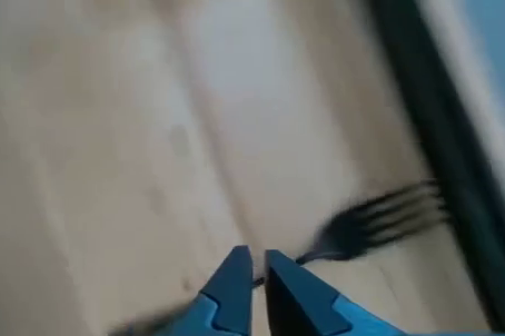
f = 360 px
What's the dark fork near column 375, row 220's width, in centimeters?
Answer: Close to 2.2 centimeters.
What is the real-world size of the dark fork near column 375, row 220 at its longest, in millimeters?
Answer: I'd guess 69 millimeters.
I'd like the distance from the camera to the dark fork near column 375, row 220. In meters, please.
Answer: Roughly 0.173 meters.
